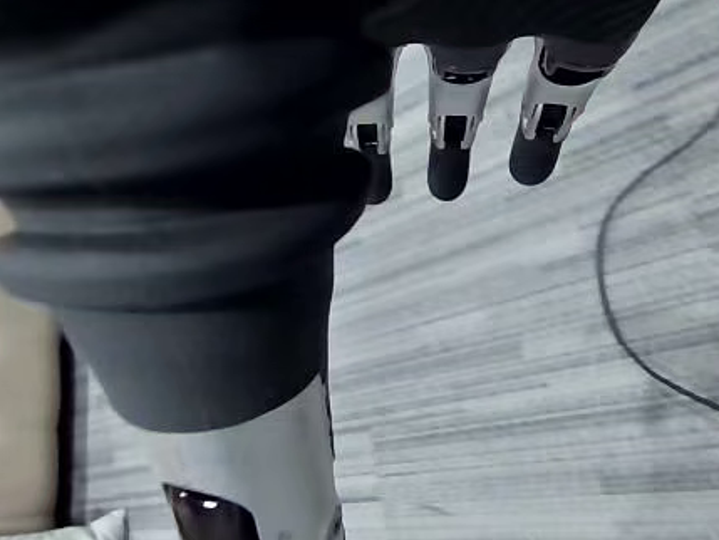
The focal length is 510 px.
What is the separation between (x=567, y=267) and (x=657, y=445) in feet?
0.708

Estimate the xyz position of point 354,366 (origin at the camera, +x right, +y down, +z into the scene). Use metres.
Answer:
(-0.007, 0.148, 0.765)

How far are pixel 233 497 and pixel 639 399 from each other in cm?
57.5

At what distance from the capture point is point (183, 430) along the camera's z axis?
6.1cm

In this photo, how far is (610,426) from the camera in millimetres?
541

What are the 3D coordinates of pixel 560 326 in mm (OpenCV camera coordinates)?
(239, 67, 593)

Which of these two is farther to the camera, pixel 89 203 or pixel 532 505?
pixel 532 505

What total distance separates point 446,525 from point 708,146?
538 millimetres

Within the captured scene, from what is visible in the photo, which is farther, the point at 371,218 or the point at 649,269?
the point at 371,218

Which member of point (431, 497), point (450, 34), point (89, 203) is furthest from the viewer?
point (431, 497)

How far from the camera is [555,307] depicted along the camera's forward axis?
0.601 meters

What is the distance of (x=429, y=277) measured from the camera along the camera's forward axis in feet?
2.346

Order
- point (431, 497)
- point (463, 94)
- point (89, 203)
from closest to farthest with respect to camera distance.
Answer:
1. point (89, 203)
2. point (463, 94)
3. point (431, 497)

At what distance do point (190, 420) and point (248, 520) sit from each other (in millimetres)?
17

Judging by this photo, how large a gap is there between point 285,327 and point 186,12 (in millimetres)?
33

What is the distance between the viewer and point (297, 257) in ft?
0.190

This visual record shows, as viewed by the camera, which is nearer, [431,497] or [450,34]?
[450,34]

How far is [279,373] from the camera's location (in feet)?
0.203

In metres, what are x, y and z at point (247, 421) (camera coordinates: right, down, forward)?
(-0.014, 0.019, 0.062)

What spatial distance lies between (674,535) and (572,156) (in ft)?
1.428

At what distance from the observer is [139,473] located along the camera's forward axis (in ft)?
3.441

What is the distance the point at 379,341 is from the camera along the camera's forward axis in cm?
74.7

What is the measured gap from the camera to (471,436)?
63.0 cm
